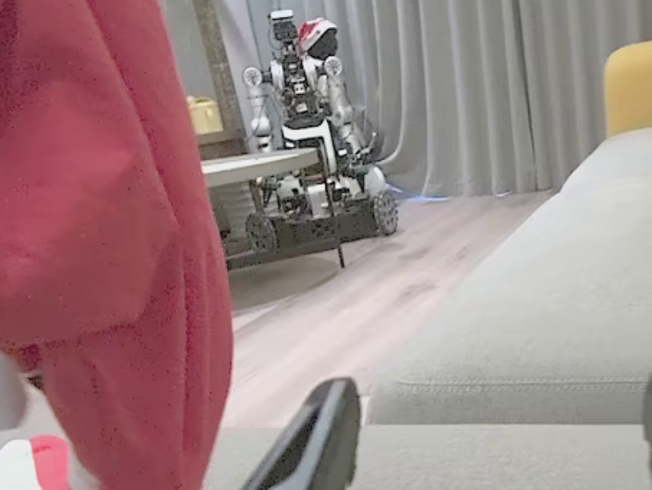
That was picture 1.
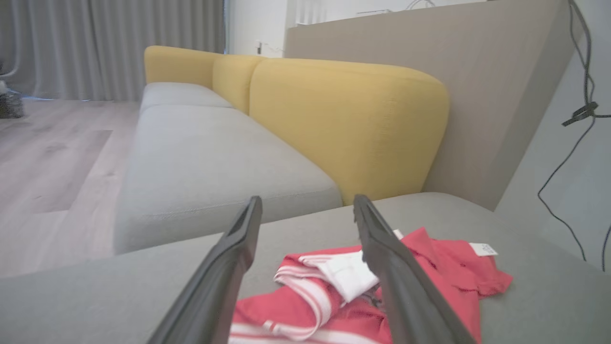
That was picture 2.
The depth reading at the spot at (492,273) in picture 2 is 0.32 m.
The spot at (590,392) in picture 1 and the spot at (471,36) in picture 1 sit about 3.19 m from each other.
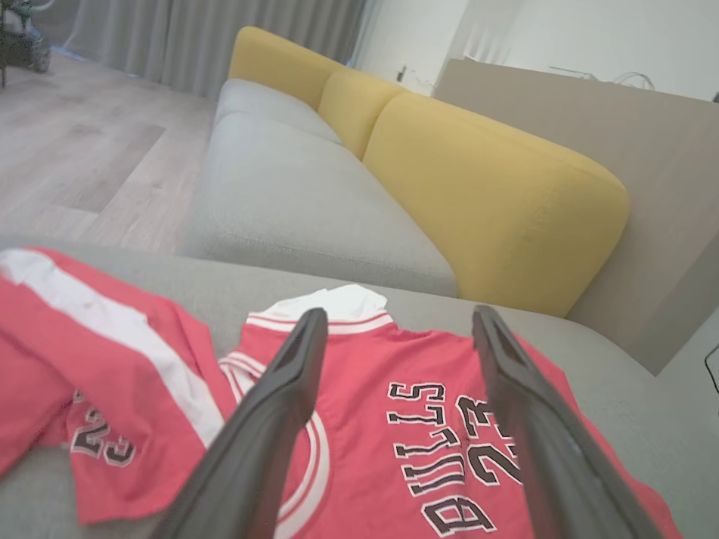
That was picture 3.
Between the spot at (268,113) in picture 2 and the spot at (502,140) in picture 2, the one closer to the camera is the spot at (502,140) in picture 2.
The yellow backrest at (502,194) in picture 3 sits 0.81 m from the camera.
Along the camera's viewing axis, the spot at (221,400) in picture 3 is 0.29 m out.
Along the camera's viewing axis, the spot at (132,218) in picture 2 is 0.45 m out.
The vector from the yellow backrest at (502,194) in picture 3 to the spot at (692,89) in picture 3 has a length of 0.75 m.
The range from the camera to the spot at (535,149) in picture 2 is 0.68 m.
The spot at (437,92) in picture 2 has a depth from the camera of 0.66 m.
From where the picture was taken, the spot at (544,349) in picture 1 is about 0.68 m away.
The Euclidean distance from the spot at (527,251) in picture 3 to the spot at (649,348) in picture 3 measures 0.38 m.
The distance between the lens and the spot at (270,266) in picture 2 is 0.32 m.
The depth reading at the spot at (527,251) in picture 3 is 0.78 m.
